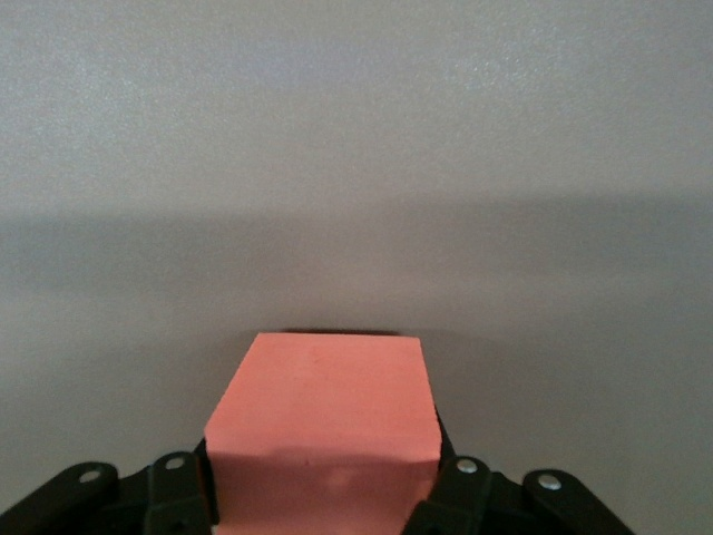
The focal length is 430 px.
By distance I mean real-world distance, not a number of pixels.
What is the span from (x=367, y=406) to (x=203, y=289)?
87 mm

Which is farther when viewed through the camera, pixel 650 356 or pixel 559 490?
pixel 650 356

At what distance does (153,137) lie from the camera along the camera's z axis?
0.155 m

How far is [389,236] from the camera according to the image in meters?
0.167

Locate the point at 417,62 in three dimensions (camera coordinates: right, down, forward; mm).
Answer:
(20, -74, 151)

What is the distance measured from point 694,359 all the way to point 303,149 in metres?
0.186

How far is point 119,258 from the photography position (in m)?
0.167

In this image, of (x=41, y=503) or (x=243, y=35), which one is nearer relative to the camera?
(x=41, y=503)

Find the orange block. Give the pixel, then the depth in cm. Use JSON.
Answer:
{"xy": [323, 430], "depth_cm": 11.2}

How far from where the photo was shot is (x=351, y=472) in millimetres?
111

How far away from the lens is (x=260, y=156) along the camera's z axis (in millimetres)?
158

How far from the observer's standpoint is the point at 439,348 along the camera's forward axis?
180 millimetres

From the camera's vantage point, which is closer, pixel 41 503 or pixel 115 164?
pixel 41 503

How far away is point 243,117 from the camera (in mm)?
154

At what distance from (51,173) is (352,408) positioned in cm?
13.9

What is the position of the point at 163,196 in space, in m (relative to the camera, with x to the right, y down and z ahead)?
(-0.074, -0.028, 0.161)

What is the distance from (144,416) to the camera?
7.28 inches

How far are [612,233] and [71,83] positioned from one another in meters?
0.207
